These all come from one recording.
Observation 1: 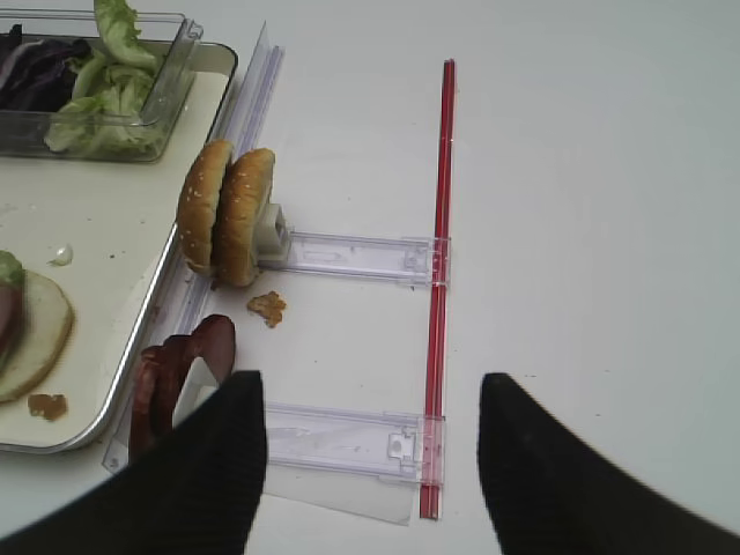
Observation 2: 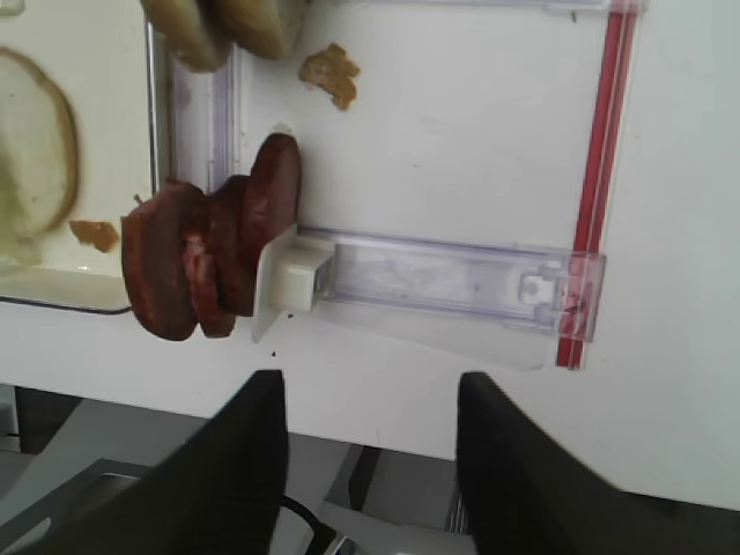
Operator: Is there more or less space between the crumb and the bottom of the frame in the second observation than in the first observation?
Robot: more
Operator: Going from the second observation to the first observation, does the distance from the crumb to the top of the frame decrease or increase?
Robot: increase
